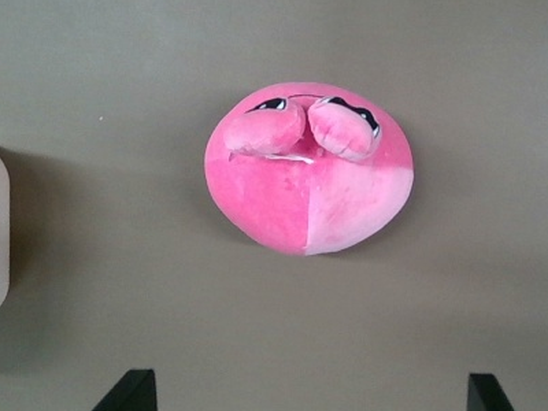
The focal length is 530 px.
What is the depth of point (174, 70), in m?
0.541
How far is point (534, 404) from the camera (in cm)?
59.1
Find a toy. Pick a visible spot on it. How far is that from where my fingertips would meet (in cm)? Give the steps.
Where the fingertips would meet: pixel (317, 386), depth ≈ 16.4 cm
Toy: pixel (308, 171), depth ≈ 41.5 cm
Forward = object depth − fingertip depth = 41.5 − 16.4 = 25.1 cm
Right of the fingertips ≈ -2.3 cm
Down from the fingertips ≈ -7.7 cm
Total distance = √(forward² + right² + down²) = √(25.1² + (-2.3)² + (-7.7)²) = 26.4 cm
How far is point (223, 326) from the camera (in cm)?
57.8
